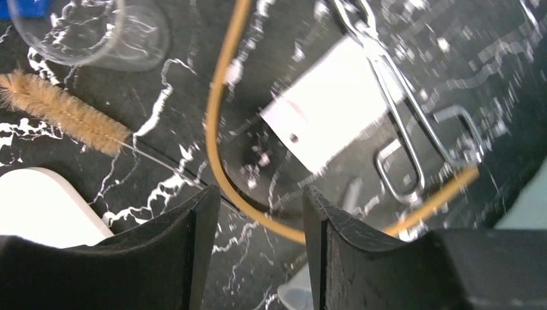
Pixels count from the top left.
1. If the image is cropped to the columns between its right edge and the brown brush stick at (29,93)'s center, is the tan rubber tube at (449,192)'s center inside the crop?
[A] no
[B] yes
B
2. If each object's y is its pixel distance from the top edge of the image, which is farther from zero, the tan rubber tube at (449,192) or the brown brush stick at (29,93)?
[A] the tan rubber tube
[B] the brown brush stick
A
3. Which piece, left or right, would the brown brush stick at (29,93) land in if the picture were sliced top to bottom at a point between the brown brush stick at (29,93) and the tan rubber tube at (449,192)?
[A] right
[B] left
B
